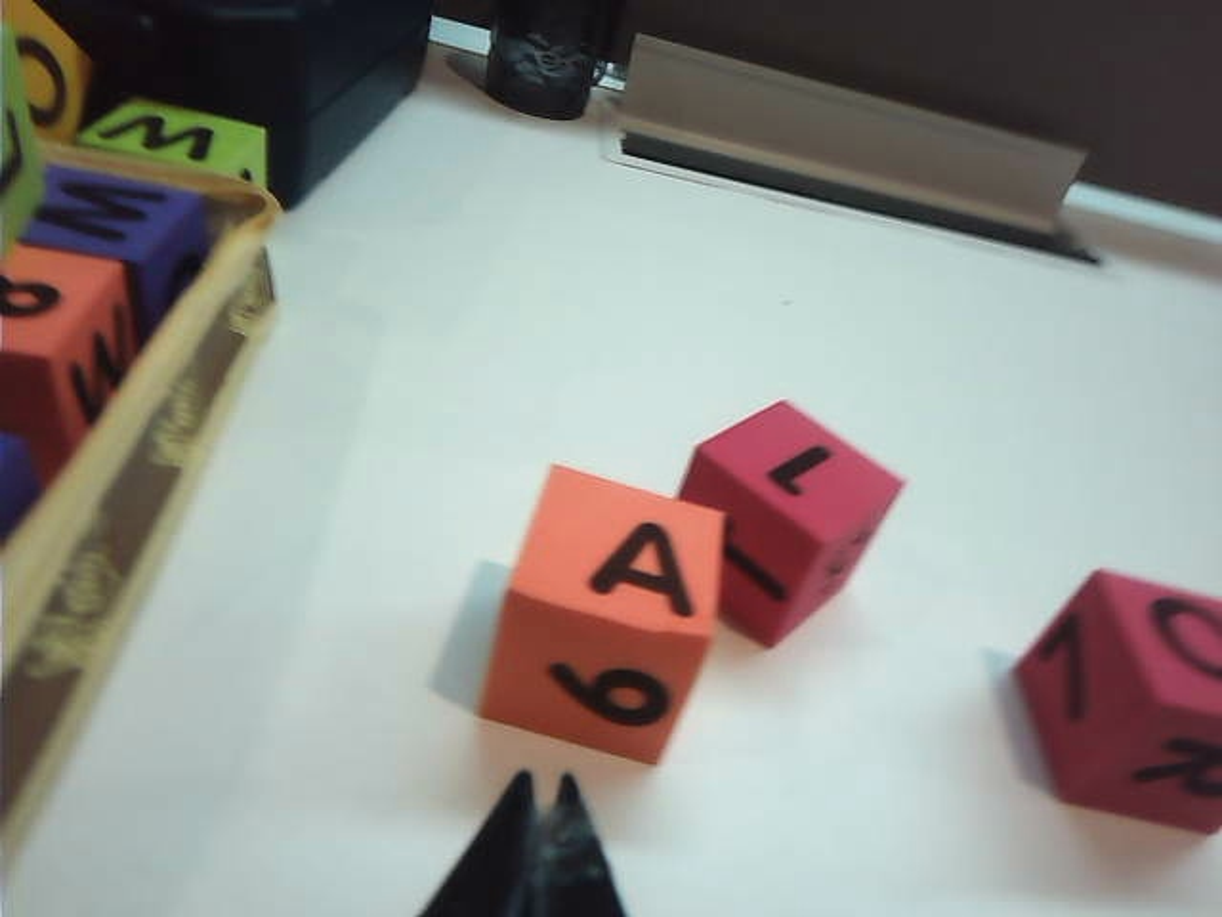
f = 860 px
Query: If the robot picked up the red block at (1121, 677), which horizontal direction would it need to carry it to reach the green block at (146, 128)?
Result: left
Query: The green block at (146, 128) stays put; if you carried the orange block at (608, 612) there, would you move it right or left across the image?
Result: left
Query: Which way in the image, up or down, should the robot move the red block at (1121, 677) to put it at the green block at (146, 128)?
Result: up
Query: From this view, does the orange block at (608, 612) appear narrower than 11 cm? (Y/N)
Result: Y
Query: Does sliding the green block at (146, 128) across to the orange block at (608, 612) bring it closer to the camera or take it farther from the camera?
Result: closer
